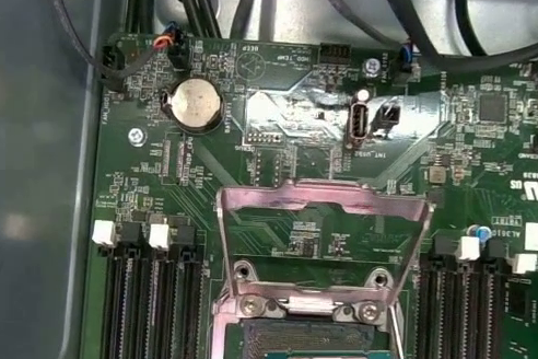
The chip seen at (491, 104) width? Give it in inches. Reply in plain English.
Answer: The chip seen at (491, 104) is approximately 0.5 inches in width.
